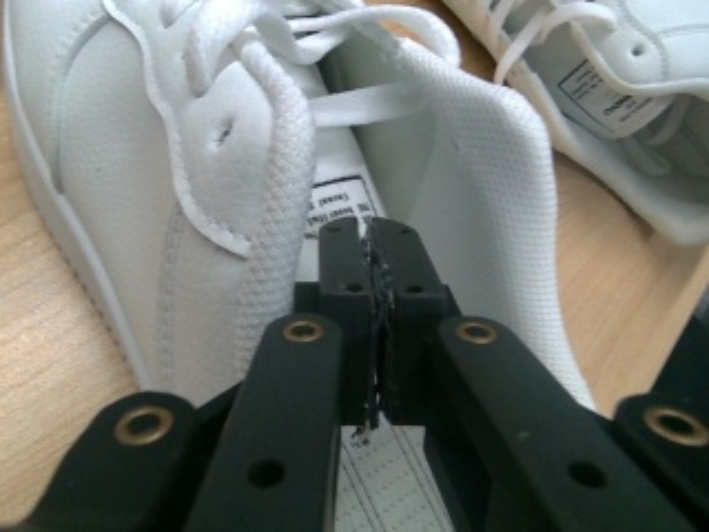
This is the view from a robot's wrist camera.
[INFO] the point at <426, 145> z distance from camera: 110 millimeters.
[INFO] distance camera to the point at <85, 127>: 121 millimeters.
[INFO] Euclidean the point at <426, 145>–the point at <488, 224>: 24 millimeters.
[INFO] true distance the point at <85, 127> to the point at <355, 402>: 99 millimeters.
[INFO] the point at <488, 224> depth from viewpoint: 100 millimeters.
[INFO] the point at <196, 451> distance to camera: 59 millimeters.
